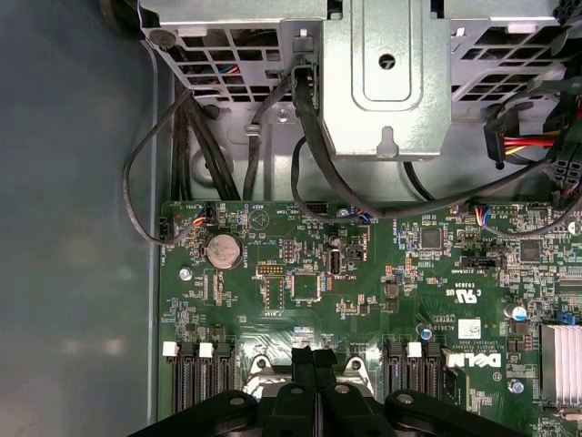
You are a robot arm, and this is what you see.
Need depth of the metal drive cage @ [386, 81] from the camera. 0.134 metres
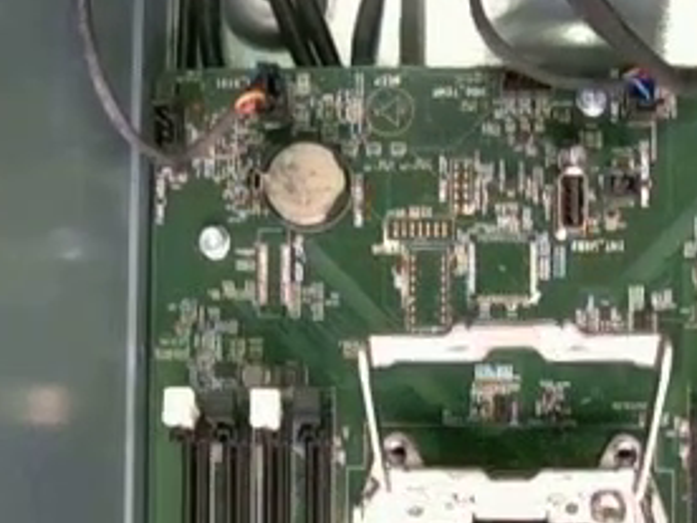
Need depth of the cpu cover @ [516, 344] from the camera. 0.243 metres
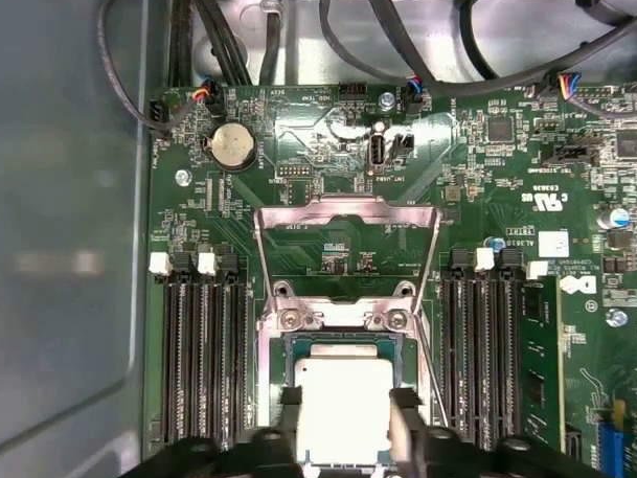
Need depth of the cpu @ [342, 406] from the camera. 0.174 metres
